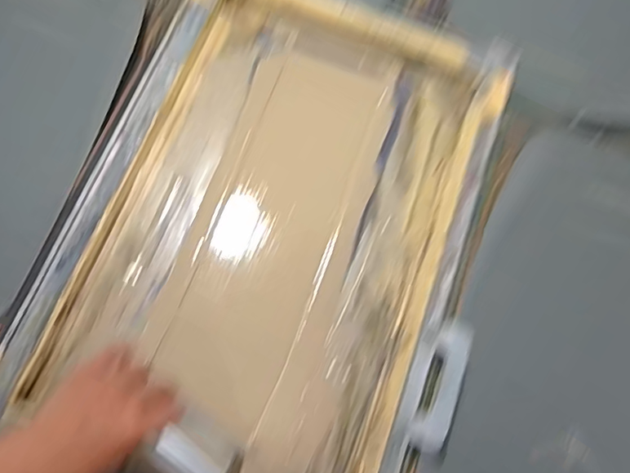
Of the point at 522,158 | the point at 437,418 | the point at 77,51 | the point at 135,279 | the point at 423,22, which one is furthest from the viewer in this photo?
the point at 77,51

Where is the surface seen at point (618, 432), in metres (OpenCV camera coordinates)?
(0.340, 0.219, 0.603)

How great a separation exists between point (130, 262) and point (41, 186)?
36.3 cm

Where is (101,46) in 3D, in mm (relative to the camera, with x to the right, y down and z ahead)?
(-340, -302, 817)

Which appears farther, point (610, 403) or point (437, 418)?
point (610, 403)

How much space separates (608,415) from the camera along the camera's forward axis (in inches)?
24.10

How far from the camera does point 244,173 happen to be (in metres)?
0.638

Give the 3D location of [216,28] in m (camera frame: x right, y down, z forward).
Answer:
(-0.130, -0.273, 0.678)

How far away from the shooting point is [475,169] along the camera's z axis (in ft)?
2.127

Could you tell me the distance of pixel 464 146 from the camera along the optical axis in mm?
649

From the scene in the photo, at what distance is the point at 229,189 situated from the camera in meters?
0.632

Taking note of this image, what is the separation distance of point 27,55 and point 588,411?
0.883 meters

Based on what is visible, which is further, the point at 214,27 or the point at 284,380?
the point at 214,27

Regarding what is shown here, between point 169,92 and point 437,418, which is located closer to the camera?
point 437,418

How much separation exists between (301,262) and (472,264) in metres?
0.203

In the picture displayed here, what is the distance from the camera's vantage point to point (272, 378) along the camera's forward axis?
0.578 metres

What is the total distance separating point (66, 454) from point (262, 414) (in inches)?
8.40

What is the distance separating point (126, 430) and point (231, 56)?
1.531 feet

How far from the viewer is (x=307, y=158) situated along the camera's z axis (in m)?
0.652

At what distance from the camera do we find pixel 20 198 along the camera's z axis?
2.693ft

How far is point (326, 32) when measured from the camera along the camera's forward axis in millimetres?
688

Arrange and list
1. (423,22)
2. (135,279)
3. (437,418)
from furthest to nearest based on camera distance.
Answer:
(423,22) → (135,279) → (437,418)

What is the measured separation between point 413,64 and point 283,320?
374 millimetres
